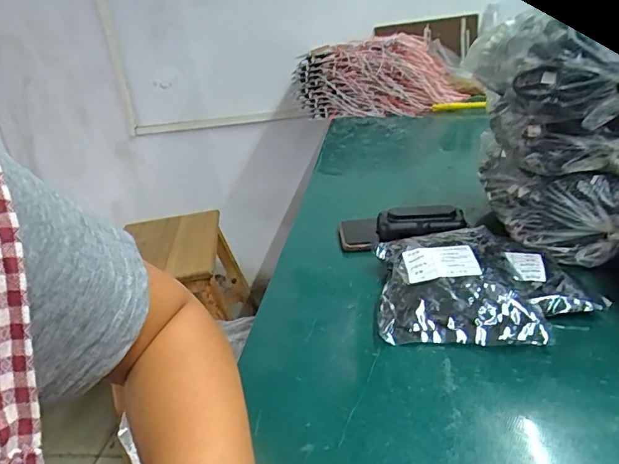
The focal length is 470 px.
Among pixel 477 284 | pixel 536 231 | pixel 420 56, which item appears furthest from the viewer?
pixel 420 56

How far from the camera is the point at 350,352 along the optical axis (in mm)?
415

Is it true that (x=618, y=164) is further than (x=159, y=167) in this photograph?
No

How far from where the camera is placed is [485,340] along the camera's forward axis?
0.407 m

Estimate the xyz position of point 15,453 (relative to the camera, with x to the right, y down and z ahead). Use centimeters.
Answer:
(-11.5, 8.7, 18.3)

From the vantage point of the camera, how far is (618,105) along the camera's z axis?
424 millimetres

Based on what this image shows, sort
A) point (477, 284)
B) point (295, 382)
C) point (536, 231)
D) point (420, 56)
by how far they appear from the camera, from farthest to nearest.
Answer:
1. point (420, 56)
2. point (536, 231)
3. point (477, 284)
4. point (295, 382)

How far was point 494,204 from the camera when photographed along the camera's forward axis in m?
0.604

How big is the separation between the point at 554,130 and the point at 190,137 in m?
1.299

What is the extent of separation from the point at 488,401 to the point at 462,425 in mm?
35

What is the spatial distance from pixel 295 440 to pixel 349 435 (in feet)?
0.126

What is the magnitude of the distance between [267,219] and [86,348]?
135.5cm

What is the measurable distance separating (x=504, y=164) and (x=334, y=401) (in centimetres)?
38.3

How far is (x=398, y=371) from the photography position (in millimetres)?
389

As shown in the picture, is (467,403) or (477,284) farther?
(477,284)

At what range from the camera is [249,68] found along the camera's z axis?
135.4cm

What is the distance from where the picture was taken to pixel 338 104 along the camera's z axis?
47.73 inches

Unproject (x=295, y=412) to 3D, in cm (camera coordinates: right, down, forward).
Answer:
(-1.1, 13.9, 35.9)

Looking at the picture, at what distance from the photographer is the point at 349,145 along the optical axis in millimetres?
1026

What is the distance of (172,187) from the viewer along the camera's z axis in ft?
5.506

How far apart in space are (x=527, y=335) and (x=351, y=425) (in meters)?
0.175

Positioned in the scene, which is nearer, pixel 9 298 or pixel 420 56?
pixel 9 298

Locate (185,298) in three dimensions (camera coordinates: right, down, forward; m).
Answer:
(-0.090, 0.049, 0.341)
